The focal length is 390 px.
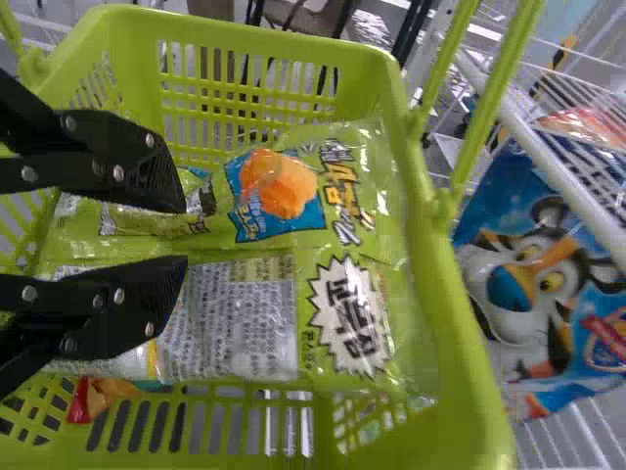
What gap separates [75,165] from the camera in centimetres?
10.9

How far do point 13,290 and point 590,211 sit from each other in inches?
9.71

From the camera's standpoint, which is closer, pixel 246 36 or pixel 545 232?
pixel 246 36

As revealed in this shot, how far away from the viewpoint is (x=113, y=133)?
0.125 m

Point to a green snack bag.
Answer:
[224,318]

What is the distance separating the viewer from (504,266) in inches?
15.60

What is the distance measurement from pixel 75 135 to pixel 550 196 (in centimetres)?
40.6

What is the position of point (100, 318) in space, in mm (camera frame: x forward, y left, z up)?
(118, 67, -27)

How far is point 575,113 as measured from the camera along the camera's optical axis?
43.1 cm

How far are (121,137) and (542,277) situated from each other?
14.77 inches

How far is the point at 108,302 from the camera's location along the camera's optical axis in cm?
12.1

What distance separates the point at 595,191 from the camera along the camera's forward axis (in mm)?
359

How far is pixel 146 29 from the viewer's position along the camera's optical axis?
0.945 ft

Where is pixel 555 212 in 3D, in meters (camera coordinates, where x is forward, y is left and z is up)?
(0.377, -0.234, 0.020)

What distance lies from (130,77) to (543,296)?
40.8 centimetres

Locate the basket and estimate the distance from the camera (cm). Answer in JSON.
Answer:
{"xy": [380, 73], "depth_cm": 31.6}

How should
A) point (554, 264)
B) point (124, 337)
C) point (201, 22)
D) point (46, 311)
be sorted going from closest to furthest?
1. point (46, 311)
2. point (124, 337)
3. point (201, 22)
4. point (554, 264)

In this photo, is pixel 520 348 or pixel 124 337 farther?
pixel 520 348

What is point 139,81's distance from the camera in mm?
312
